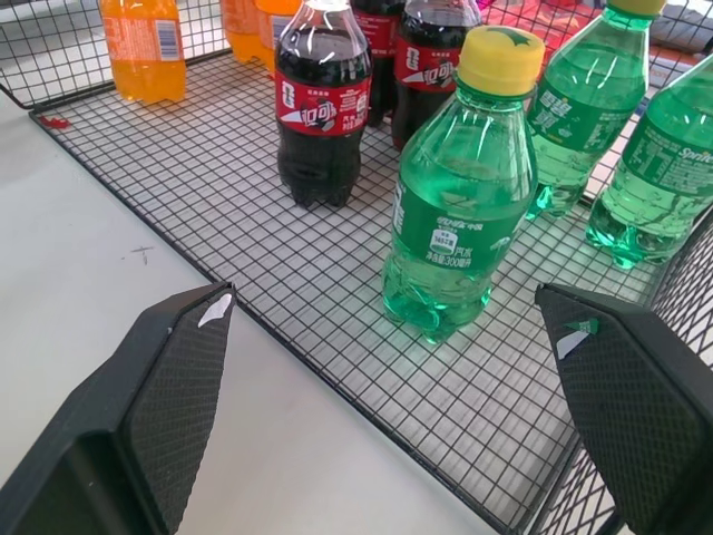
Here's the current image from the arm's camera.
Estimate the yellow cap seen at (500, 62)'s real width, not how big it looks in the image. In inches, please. 1.1 inches.
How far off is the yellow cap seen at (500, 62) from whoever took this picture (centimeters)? 15.6 centimeters.
